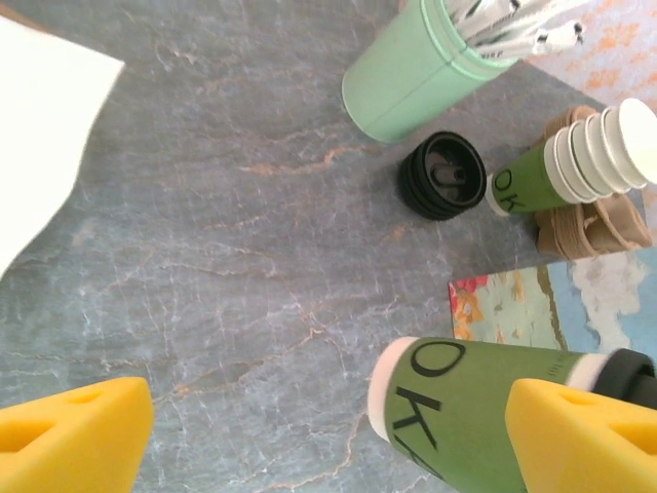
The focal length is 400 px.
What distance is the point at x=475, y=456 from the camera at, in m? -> about 0.165 metres
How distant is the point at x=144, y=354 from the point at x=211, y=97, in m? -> about 0.240 metres
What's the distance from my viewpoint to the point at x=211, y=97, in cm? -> about 38.3 centimetres
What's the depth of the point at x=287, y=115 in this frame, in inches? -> about 16.5 inches
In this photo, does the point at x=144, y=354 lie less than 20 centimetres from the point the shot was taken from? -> no
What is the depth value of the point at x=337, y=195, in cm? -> about 42.6 centimetres
